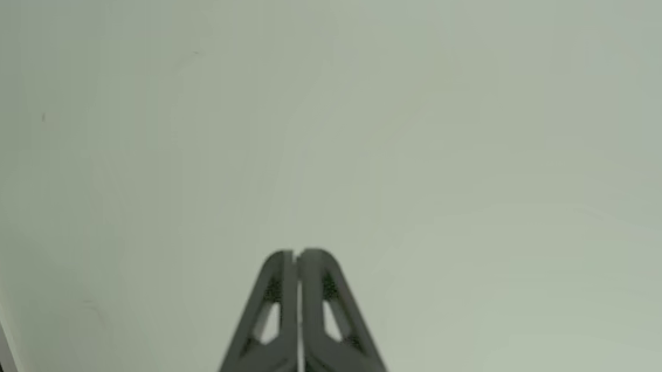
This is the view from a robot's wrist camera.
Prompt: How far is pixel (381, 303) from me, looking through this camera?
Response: 782mm.

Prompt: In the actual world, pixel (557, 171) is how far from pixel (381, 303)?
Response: 278mm.

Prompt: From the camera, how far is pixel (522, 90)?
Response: 657mm.

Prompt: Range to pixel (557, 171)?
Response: 704mm.

